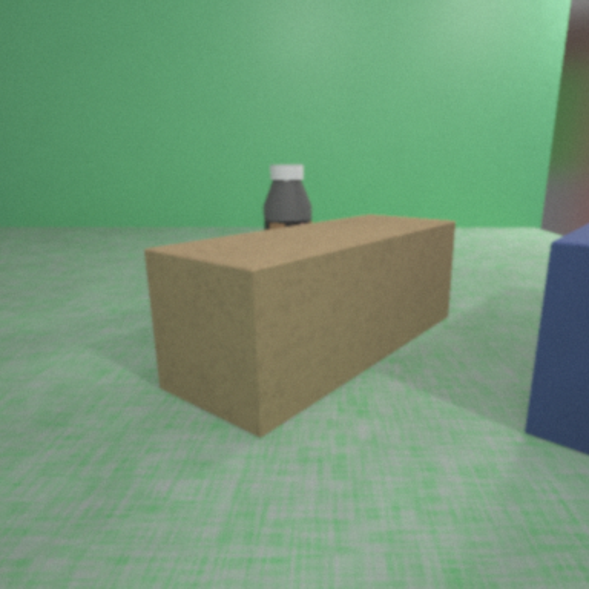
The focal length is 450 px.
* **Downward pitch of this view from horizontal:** 16°
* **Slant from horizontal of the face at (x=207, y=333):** 90°
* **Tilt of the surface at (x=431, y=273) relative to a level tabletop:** 90°
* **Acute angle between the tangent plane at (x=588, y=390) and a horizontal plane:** 90°
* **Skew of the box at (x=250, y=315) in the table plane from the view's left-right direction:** 49°
